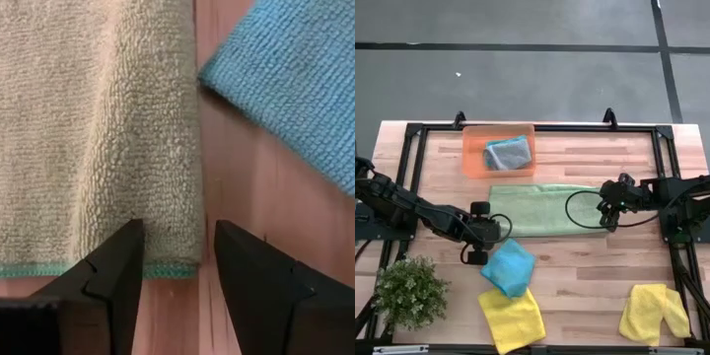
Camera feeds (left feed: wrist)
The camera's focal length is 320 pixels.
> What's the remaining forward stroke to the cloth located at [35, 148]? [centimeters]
3.2 centimeters
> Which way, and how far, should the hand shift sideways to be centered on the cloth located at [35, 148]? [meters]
left 0.060 meters
